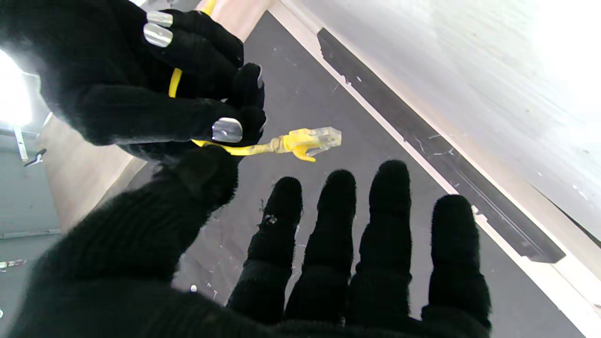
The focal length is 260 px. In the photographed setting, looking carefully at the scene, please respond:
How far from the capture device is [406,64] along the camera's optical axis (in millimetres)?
338

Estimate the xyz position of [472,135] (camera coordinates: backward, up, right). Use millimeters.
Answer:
(-351, 49, 238)

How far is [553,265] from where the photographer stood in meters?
0.381

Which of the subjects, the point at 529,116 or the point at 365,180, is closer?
the point at 529,116

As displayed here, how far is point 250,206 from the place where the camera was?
60.8 cm

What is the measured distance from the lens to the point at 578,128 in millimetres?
183

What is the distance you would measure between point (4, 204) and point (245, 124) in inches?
103.17

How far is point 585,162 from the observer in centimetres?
20.7

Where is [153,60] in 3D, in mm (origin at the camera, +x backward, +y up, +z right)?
(-149, 65, -85)

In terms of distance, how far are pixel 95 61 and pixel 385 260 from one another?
0.499ft

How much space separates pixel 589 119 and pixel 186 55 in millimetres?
258

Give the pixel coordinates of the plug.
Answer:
[312,141]

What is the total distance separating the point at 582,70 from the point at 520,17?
4.6 cm

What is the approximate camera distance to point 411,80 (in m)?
0.370

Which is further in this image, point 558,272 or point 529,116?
point 558,272

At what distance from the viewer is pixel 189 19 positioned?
14.4 cm

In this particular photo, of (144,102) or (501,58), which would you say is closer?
(144,102)

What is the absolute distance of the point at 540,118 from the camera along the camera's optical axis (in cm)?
20.7
